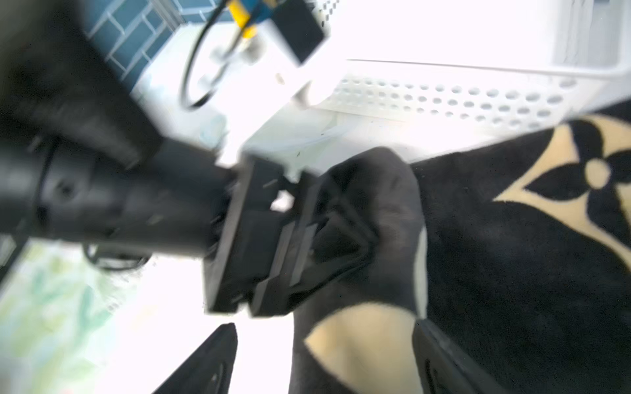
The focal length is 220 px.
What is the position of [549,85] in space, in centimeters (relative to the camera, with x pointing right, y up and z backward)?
(18.3, 8.1, -17.3)

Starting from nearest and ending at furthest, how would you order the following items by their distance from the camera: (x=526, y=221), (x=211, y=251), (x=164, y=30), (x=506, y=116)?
(x=211, y=251) → (x=526, y=221) → (x=506, y=116) → (x=164, y=30)

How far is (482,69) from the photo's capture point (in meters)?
0.190

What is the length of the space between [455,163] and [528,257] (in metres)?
0.093

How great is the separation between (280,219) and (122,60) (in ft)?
2.305

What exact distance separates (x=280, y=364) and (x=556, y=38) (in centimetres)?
46.7

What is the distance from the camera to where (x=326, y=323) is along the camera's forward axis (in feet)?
0.430

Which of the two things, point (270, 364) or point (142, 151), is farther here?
point (270, 364)

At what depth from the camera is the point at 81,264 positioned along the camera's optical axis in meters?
0.335

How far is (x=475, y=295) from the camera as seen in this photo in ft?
0.553

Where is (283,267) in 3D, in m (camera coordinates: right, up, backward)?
(-0.014, -0.030, -0.099)

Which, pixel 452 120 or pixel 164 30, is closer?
pixel 452 120

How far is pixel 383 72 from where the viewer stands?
0.244 meters

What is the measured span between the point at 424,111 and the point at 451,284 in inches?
7.02

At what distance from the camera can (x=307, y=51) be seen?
11.8 cm

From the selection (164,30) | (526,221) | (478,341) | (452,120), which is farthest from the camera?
(164,30)

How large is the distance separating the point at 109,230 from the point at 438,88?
273 millimetres

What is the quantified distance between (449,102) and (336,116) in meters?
0.141

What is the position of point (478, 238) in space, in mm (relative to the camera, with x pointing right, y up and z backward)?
(135, -33, -183)

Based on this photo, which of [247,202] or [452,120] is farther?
[452,120]

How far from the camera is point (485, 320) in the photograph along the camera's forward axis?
0.160 metres

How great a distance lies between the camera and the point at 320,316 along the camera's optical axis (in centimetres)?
13.4

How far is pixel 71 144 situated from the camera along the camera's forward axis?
2.95 inches
